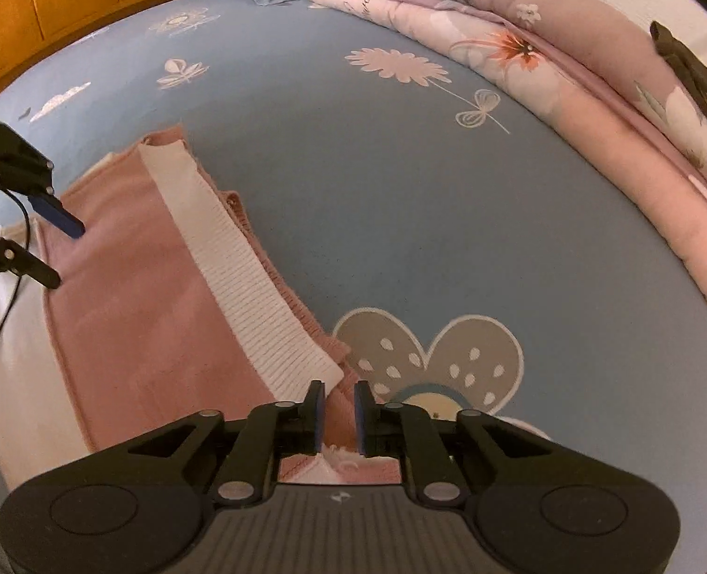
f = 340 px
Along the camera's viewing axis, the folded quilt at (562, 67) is 32.2 cm out.
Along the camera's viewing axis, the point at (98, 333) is 17.7 cm out.
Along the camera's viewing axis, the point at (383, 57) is 42.8 cm out.
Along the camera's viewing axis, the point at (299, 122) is 32.3 cm out.
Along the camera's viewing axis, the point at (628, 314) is 24.4 cm out.
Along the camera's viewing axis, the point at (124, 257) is 20.4 cm out.
